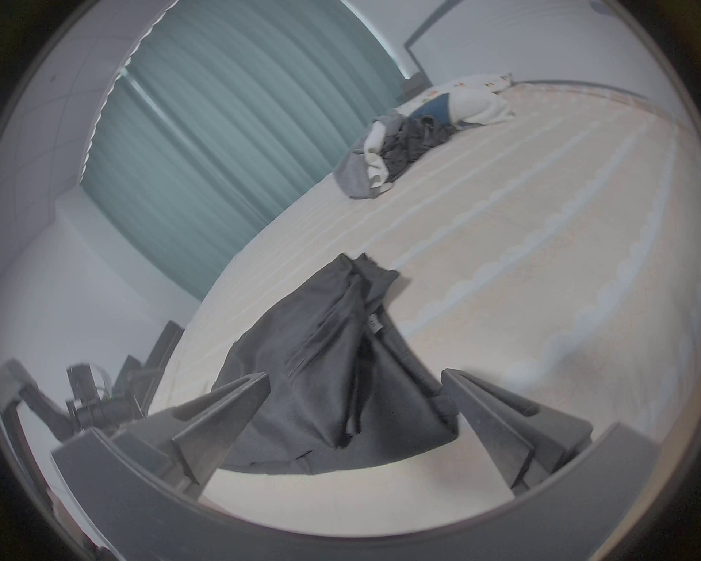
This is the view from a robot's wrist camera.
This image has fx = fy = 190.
- Give the depth of point x=359, y=217 relative to the camera. Use meters. Tell me briefly.
- From where the picture was taken, point x=359, y=217 is about 0.344 m away.
- Depth of point x=355, y=392 from the viewer, in meters? Tell me briefly.
- Point x=355, y=392 lies at roughly 0.125 m from the camera.
- closer to camera: point x=202, y=298 or point x=428, y=171? Tell me briefly.
- Comparing point x=202, y=298 and point x=428, y=171, the smaller distance from the camera belongs to point x=428, y=171.
- 0.2 m — is point x=503, y=296 closer than that to the camera? (yes/no)
- yes
- Could you check if point x=219, y=208 is closer to the camera than 0.63 m? (yes/no)
- no
- From point x=223, y=393, how far is point x=359, y=217, in meters? Tell me briefly.
- The distance of point x=223, y=393 from point x=359, y=217 is about 0.334 m.
- Point x=503, y=296 to point x=202, y=298, how far, in meters? Tell me briefly.
- The vector from point x=503, y=296 to point x=202, y=298 has a length of 2.950 m.
- In three-dimensional space, how far apart are point x=219, y=208 and point x=428, y=171, in meters? Tell me briefly.
- The 3D distance between point x=219, y=208 and point x=428, y=171 comes to 1.869 m.
